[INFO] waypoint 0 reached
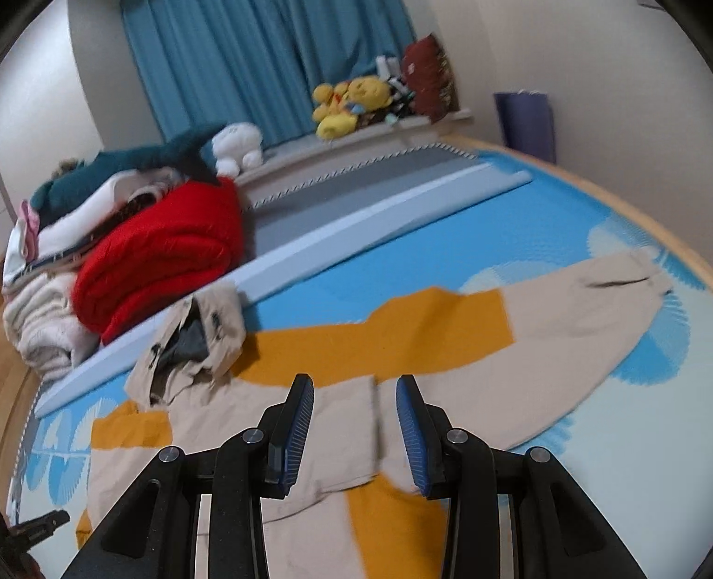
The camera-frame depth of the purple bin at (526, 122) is 703 mm.
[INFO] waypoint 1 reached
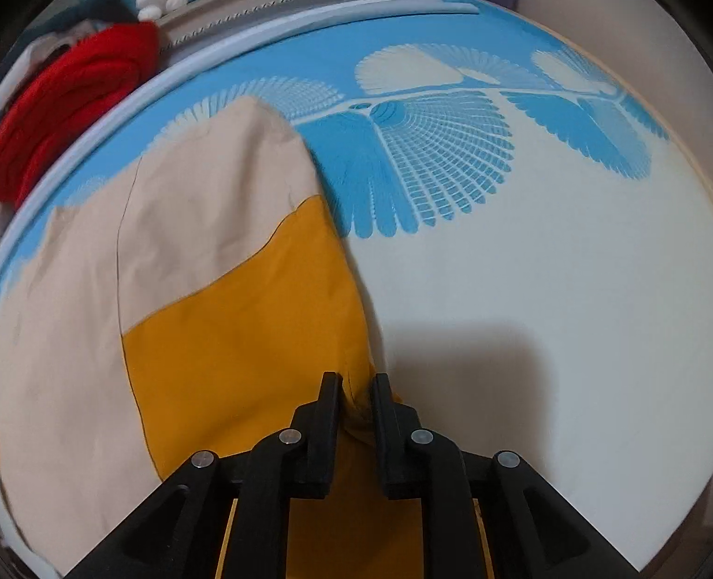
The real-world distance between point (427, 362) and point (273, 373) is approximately 80 mm.
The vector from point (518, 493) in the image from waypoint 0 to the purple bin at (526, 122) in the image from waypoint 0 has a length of 1028 mm.
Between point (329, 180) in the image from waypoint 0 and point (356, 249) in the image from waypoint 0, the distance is 594 mm.
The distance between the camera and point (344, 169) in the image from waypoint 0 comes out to 1003 mm.
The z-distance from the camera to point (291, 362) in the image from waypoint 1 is 126 mm.
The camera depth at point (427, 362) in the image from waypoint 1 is 148 mm.
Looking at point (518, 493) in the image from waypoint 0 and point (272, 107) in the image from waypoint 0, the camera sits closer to point (518, 493) in the image from waypoint 0.
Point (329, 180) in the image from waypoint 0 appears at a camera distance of 1026 mm.
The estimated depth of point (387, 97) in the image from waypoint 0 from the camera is 917 mm.
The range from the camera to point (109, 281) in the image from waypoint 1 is 148 mm.
